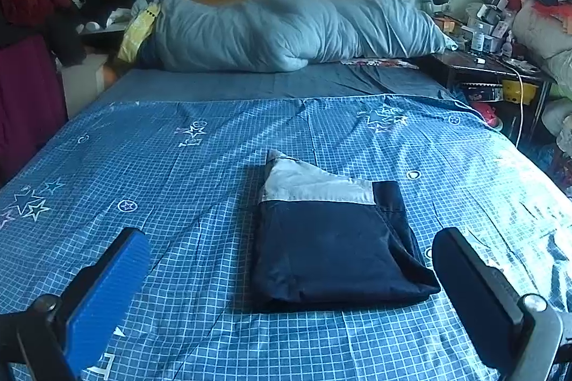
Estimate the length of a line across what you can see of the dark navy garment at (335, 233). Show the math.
Real size ≈ 25.3 cm
Opposite edges: (257, 233), (413, 233)
Size in pixels = 413 - 257 = 156 px
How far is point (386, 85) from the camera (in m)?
1.48
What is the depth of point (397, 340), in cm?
36.1
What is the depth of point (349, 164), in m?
0.78
